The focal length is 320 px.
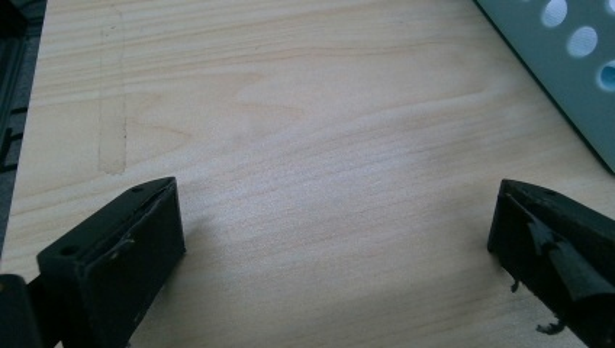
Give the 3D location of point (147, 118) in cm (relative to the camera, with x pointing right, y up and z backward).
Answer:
(-6.0, 2.1, -11.8)

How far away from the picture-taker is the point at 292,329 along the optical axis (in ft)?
0.286

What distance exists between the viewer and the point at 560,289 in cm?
6.6

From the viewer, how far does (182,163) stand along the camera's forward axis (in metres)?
0.110

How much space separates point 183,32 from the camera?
138 millimetres

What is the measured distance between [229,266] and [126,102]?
0.254 feet

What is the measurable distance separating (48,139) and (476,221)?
0.498 feet

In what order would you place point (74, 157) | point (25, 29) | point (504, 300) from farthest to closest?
1. point (25, 29)
2. point (74, 157)
3. point (504, 300)

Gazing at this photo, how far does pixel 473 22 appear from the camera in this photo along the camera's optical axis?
0.141m

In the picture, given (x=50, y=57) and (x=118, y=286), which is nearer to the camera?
(x=118, y=286)

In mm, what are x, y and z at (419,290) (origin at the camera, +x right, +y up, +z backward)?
(33, -34, -91)

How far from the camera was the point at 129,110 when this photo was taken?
0.392 feet

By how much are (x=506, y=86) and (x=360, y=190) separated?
77mm

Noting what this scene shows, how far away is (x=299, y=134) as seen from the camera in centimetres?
11.5

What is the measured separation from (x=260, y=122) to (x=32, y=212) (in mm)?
80

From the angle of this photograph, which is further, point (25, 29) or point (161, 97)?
point (25, 29)

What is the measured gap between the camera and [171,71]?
12.8cm
